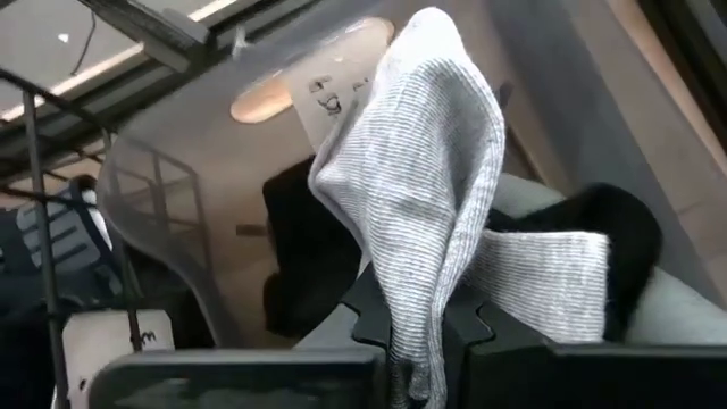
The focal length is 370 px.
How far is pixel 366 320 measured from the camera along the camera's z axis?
0.217 feet

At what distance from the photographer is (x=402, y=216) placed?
7.6 centimetres

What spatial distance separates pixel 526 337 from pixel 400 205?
0.109 feet

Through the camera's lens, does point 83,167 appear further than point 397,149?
Yes

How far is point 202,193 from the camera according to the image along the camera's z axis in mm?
181

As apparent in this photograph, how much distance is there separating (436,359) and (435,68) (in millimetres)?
60

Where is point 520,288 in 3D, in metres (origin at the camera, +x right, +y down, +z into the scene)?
(0.034, 0.019, 0.084)

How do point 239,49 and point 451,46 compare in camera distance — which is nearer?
point 451,46

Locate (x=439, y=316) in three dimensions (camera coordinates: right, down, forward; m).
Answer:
(0.013, 0.022, 0.073)

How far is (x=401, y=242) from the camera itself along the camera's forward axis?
0.245ft

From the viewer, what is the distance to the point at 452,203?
78 millimetres

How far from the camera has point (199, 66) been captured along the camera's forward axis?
0.584ft

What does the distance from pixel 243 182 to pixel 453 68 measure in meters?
0.13

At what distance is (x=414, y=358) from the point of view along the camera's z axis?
0.240 feet

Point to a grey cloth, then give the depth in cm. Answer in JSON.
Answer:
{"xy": [437, 216], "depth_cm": 7.6}

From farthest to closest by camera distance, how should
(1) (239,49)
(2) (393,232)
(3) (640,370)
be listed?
(1) (239,49), (2) (393,232), (3) (640,370)

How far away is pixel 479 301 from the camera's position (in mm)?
74
